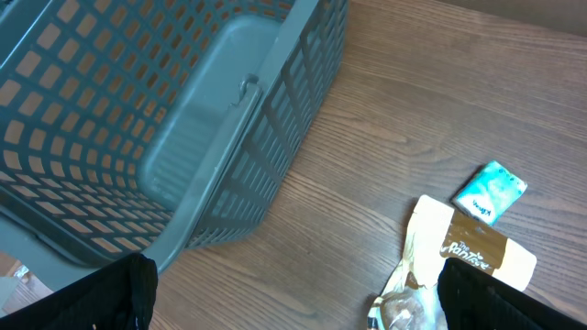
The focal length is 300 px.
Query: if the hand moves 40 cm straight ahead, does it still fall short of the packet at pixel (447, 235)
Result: no
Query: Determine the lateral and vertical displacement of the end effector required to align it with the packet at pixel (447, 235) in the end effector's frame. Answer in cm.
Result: right: 18.4 cm, down: 16.0 cm
